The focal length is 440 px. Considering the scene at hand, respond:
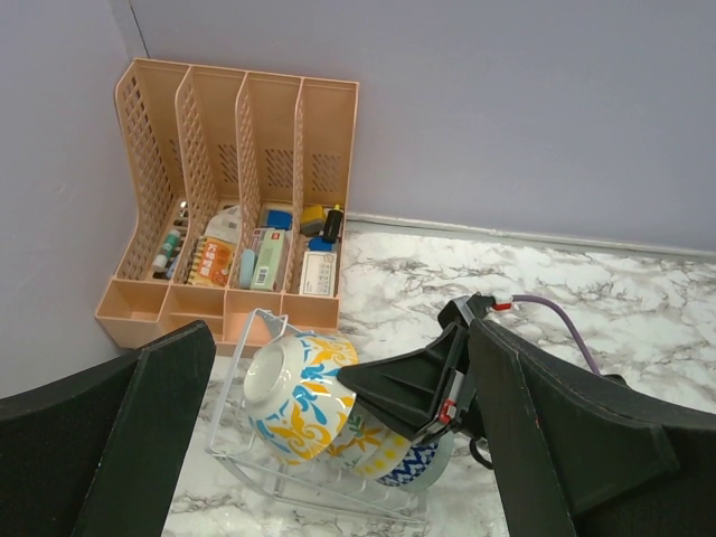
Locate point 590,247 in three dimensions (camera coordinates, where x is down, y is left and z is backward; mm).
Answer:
(-53, -452, -864)

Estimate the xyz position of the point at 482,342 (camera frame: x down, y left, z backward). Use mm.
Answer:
(21, -37, -133)

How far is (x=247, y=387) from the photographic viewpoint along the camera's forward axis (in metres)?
0.377

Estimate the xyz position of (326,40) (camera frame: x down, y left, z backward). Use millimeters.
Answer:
(-325, 50, -607)

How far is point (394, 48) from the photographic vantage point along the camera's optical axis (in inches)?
23.96

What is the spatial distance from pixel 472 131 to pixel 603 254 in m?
0.387

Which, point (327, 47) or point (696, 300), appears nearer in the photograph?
point (327, 47)

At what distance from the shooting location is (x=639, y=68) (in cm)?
60.7

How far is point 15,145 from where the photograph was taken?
419mm

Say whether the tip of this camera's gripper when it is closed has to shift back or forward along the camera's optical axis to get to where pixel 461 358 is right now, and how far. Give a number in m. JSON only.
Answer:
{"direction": "forward", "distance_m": 0.228}

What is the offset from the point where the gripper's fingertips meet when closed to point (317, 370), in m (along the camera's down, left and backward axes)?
(0.060, 0.030, -0.209)

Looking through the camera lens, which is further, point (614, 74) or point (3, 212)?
point (614, 74)

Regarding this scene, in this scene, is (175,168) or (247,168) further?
(175,168)

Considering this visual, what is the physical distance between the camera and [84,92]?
520 millimetres

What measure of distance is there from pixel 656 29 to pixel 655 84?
0.081m

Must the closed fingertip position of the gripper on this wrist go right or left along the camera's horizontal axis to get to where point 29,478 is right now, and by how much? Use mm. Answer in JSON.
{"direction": "left", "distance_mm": 45}

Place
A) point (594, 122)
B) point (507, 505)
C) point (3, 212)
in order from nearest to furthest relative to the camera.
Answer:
point (507, 505) < point (3, 212) < point (594, 122)

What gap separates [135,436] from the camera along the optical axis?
0.325ft

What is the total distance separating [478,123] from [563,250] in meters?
0.327

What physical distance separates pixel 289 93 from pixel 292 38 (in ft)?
0.249

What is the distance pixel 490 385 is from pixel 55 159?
0.539 m

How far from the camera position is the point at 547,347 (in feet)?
2.365

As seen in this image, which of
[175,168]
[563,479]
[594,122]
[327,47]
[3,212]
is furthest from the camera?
[175,168]

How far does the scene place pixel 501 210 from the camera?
82.5 centimetres

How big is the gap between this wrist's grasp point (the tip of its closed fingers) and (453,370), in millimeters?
237

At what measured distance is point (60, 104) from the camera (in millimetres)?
480

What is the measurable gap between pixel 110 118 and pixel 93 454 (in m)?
0.625
